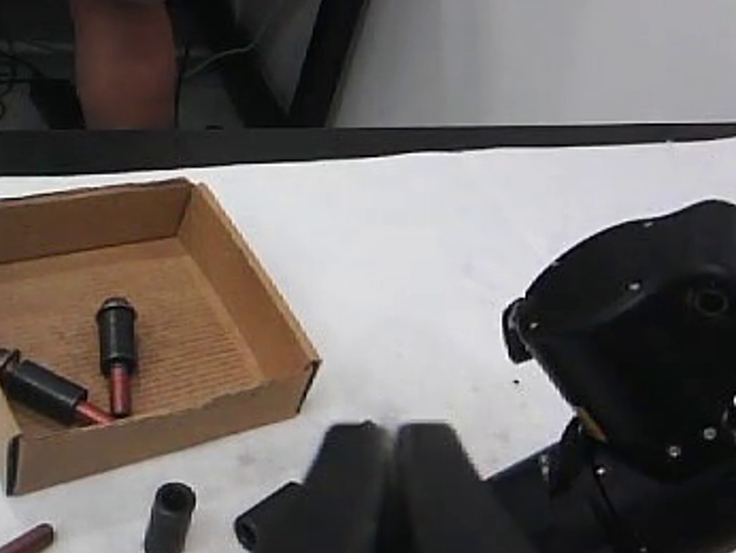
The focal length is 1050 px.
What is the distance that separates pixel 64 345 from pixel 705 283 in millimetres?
342

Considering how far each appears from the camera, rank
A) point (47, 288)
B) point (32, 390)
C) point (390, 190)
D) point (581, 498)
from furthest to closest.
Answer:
1. point (390, 190)
2. point (47, 288)
3. point (32, 390)
4. point (581, 498)

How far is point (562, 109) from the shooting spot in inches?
50.66

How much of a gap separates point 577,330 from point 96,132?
1.460 feet

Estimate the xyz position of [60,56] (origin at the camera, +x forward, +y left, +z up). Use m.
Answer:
(2.077, 0.611, 0.438)

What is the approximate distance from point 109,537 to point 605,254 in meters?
0.258

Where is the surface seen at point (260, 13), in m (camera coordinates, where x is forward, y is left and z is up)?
(2.087, 0.216, 0.529)

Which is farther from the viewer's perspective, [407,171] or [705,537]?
[407,171]

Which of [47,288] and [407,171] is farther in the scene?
[407,171]

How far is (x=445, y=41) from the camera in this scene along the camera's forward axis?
150.3cm

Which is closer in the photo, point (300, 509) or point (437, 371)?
point (300, 509)

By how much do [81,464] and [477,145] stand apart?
0.437 metres

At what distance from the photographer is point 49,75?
6.626 feet

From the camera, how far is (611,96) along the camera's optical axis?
3.951 ft

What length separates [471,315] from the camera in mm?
652

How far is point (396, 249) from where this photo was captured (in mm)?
683

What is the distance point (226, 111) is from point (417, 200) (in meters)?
1.503

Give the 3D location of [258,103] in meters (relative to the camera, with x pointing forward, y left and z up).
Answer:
(2.114, 0.222, 0.352)

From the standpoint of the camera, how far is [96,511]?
479mm

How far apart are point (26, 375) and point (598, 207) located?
0.451 metres

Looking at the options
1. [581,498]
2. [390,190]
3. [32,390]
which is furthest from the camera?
[390,190]

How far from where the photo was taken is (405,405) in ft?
1.902

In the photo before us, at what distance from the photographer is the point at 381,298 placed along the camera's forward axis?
0.641 meters
